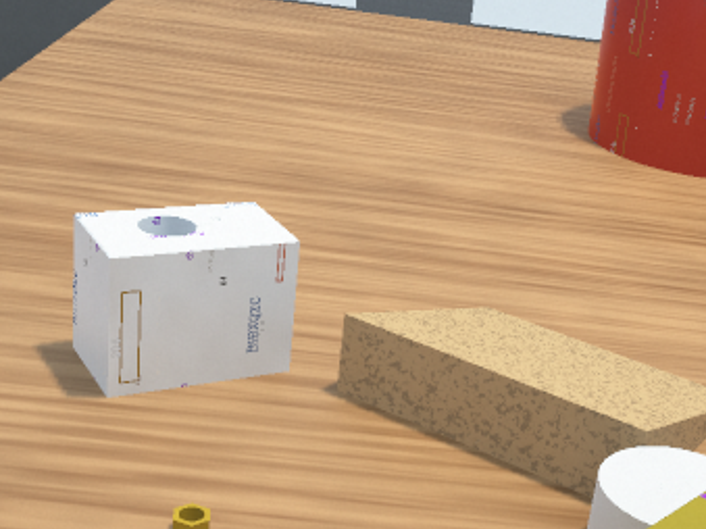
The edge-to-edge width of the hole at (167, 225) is 19 millimeters.
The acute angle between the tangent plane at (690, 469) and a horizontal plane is 0 deg.
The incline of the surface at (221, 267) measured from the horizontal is 90 deg.
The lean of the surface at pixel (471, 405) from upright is 0 deg.
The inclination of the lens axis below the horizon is 22 deg.
